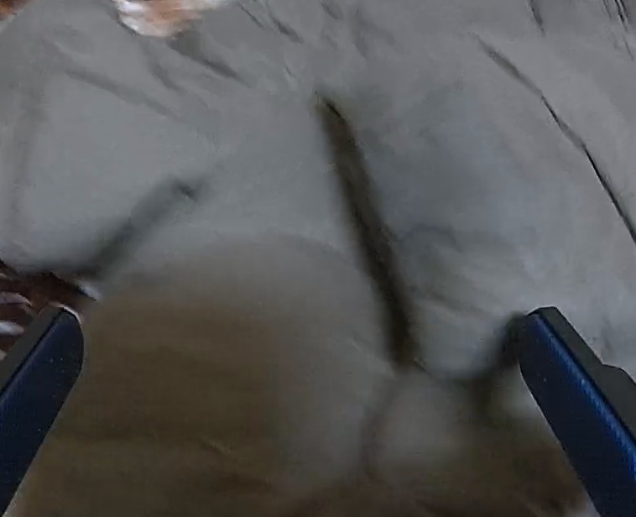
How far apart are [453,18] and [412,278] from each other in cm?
17.1

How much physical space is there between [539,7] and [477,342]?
20.9 centimetres

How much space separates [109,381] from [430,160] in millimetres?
112

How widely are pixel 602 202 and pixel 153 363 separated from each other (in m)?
0.134

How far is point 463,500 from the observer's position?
12.0 centimetres

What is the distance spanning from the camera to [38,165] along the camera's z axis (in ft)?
0.506

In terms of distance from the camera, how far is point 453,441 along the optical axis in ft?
0.419

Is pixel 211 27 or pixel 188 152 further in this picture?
pixel 211 27

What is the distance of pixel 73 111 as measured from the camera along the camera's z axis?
0.543 ft

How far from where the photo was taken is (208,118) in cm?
18.7

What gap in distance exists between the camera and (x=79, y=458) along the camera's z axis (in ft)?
0.423

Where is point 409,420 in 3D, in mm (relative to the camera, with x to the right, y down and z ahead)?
(24, 44, 133)

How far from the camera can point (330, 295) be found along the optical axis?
15.3cm

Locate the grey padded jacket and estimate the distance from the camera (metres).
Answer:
(390, 137), 0.139 metres

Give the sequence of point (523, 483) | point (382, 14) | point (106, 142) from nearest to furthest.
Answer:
point (523, 483) → point (106, 142) → point (382, 14)

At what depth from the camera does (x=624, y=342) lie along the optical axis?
12.6 cm

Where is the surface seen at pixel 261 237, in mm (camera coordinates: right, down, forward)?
(-18, -7, 165)

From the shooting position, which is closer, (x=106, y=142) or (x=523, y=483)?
(x=523, y=483)
